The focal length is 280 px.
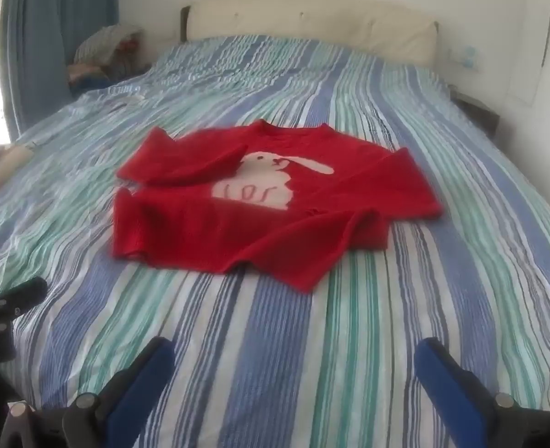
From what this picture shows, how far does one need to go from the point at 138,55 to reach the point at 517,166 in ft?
9.47

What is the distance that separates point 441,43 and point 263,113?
5.250 ft

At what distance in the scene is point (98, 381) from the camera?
18.1 cm

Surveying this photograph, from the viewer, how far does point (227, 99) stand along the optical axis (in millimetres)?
802

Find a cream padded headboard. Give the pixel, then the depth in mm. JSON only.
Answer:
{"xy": [312, 22], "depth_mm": 1384}

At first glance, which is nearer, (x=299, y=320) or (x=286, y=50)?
(x=299, y=320)

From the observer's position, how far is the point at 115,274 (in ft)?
0.90

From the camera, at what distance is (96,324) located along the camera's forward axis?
0.739 ft

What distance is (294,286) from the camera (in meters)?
0.26

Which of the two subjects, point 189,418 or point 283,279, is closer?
point 189,418

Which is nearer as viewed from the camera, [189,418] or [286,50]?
[189,418]

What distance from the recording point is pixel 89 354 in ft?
0.65

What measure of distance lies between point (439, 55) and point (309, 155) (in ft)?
5.61

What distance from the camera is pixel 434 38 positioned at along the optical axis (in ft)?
4.06

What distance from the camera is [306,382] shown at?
19.6cm

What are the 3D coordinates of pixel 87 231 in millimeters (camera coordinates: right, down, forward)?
(-259, 3, 330)

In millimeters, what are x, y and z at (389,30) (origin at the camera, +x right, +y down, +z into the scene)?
(641, -1177, 1297)

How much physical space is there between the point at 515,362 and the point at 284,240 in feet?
0.93
